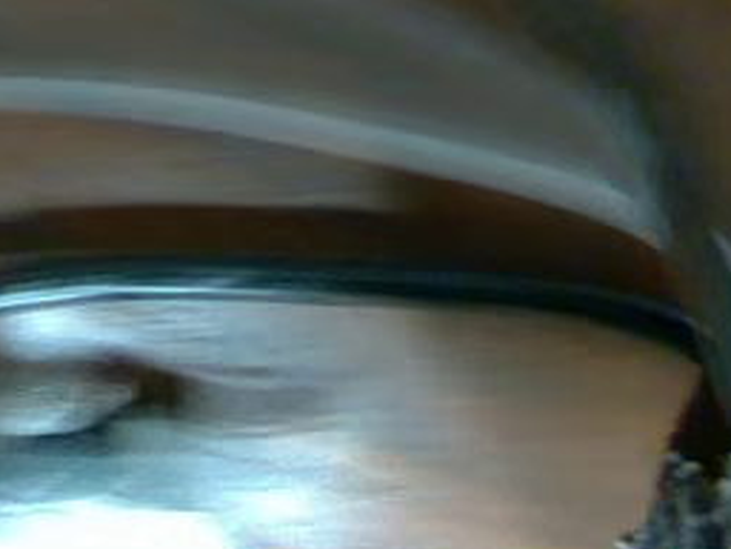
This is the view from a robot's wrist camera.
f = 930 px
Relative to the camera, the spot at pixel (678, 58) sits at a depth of 8.4 centimetres.
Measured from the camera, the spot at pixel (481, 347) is 9.4 centimetres away.
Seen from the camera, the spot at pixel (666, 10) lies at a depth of 8.2 centimetres.
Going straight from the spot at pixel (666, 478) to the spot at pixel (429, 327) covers 3.0 centimetres.
